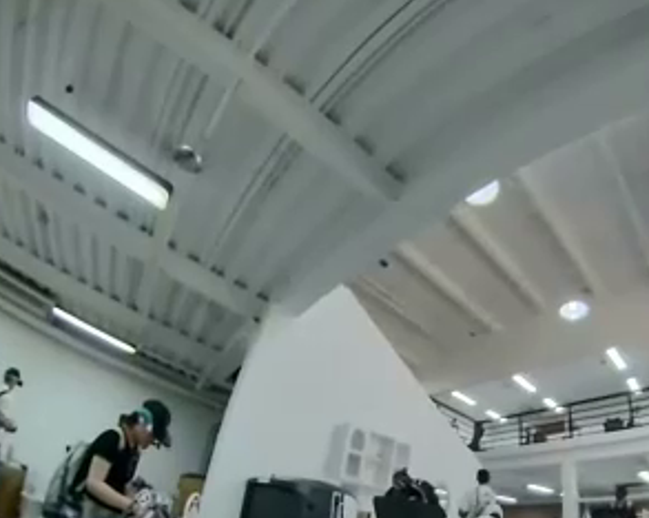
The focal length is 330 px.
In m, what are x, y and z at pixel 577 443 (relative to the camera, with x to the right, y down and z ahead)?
(4.156, 3.031, 3.967)

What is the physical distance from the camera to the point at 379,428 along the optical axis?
11.554ft

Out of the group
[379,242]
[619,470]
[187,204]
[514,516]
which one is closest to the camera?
[379,242]

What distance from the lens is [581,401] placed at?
4.75 meters

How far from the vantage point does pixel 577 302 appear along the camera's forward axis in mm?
4558

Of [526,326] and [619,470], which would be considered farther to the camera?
[526,326]

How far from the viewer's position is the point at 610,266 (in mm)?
4810

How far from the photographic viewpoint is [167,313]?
13.383 ft

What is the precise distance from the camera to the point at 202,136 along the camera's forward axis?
2.21m

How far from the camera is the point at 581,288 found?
550.4 centimetres

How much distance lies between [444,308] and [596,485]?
510.0cm

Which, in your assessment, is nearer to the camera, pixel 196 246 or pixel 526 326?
pixel 196 246

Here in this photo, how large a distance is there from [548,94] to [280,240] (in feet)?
6.44

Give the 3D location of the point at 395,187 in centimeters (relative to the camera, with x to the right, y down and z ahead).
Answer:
(37.2, -41.0, 194.4)

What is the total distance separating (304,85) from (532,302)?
640.3cm

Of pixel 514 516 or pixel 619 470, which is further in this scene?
pixel 514 516

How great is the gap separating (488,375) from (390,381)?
12.188 ft

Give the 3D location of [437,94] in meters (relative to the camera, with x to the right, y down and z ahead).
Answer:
(0.464, -0.807, 1.579)

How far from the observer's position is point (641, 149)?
11.172 ft

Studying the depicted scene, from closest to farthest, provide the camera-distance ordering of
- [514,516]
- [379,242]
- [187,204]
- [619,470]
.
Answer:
[379,242], [187,204], [619,470], [514,516]

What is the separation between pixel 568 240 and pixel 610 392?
10.959 feet

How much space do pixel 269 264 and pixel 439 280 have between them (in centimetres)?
437.8

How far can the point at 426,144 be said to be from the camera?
177.6 cm
